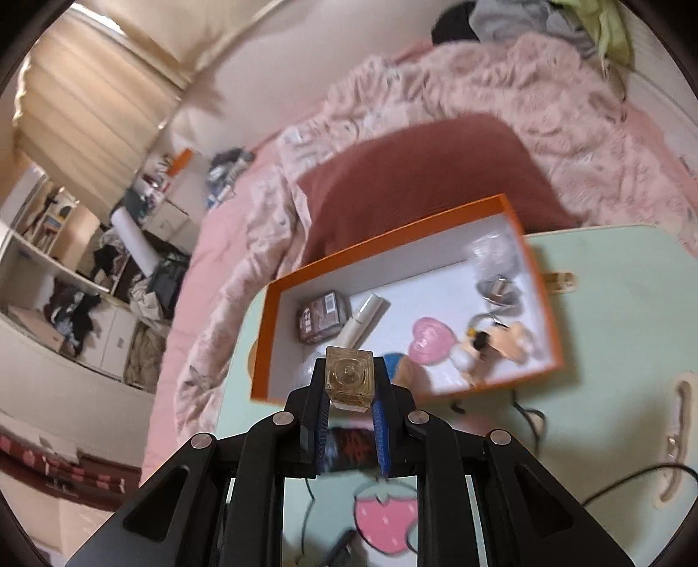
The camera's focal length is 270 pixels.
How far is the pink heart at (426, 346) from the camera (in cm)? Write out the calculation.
Physical span ≈ 4.0 cm
Endpoints: (416, 362), (442, 322)
Span in the image = sqrt((442 - 416)^2 + (362 - 322)^2) = 48 px
Distance = focal length * physical span / span in the image = 270 * 4.0 / 48 = 22.5 cm
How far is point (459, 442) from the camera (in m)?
0.068
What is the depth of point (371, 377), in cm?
9.8
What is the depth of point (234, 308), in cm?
49.9
